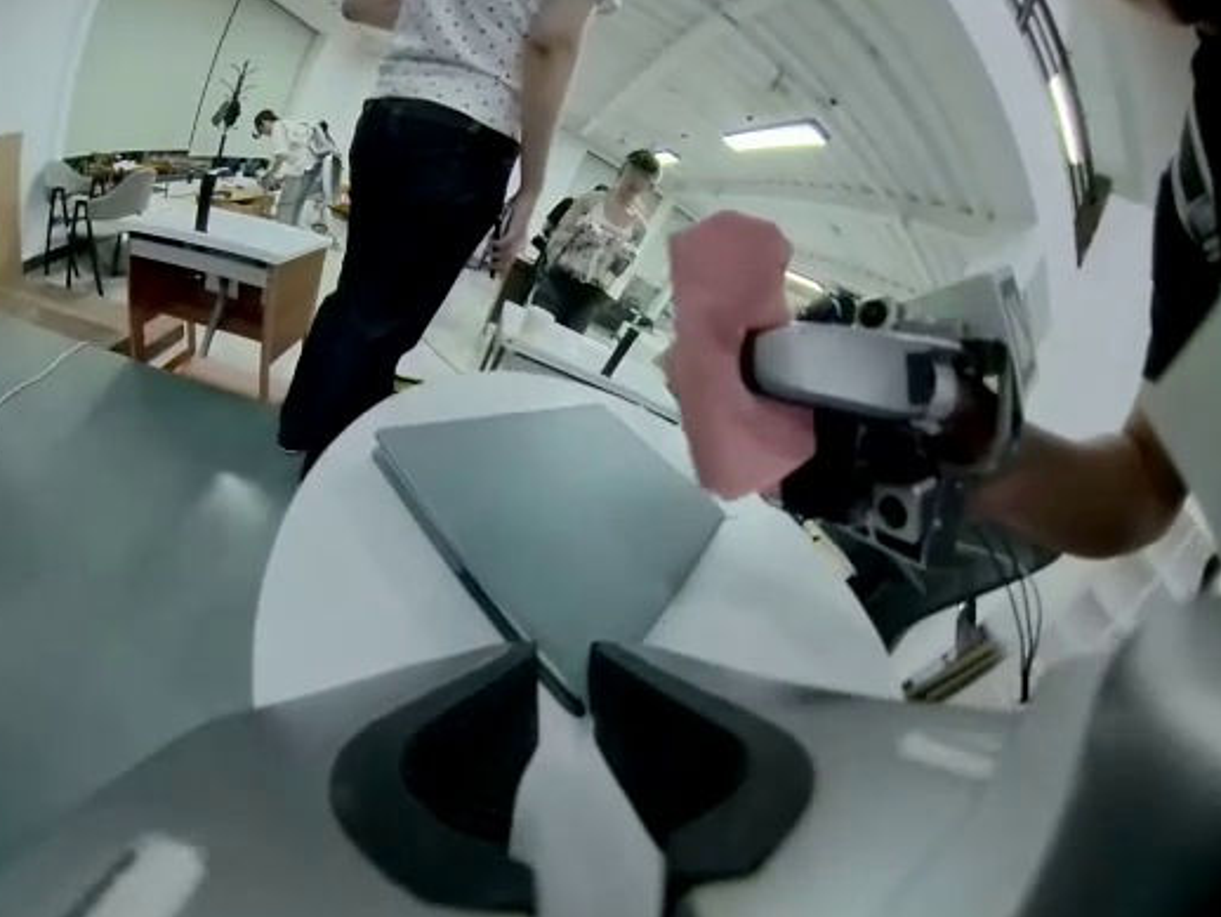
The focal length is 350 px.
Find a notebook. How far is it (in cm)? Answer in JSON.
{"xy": [550, 505], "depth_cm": 19.2}
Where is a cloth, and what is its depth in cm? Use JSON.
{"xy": [727, 347], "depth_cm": 11.0}
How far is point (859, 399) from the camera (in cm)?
10.1
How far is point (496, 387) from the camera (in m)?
0.288
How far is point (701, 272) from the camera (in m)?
0.103
